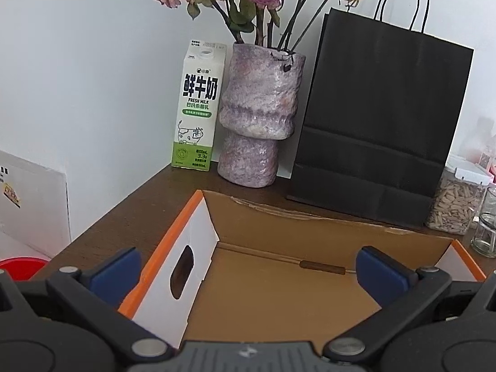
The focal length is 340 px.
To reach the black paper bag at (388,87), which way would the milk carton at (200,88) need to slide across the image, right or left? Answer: right
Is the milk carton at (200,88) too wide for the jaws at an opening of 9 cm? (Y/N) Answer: N
